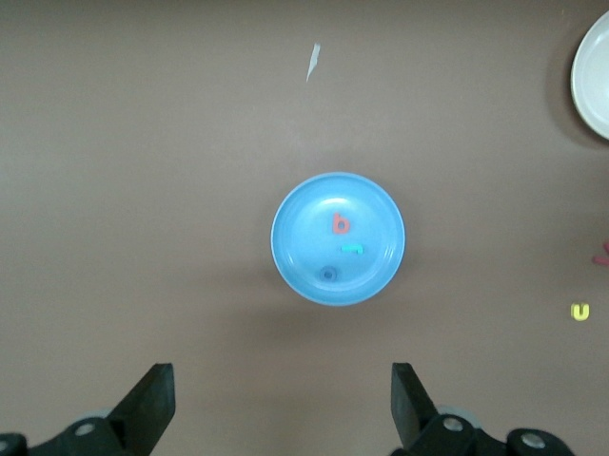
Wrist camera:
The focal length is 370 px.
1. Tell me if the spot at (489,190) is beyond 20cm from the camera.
yes
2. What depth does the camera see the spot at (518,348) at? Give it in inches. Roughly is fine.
around 23in
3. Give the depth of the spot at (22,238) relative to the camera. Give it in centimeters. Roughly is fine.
around 58cm
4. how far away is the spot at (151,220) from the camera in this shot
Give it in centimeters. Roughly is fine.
around 57cm
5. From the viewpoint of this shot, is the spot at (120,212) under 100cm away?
yes
